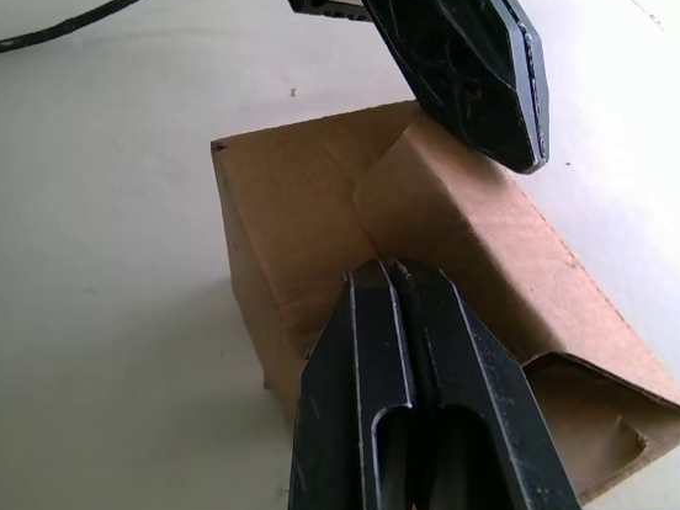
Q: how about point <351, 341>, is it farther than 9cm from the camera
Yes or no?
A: no
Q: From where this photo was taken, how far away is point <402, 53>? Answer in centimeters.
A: 11.3cm
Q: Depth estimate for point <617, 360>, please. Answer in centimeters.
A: 8.6cm
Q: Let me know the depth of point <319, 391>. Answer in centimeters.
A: 6.3cm
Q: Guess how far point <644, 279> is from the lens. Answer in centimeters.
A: 17.2cm
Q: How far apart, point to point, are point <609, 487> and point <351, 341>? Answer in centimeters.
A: 5.6cm
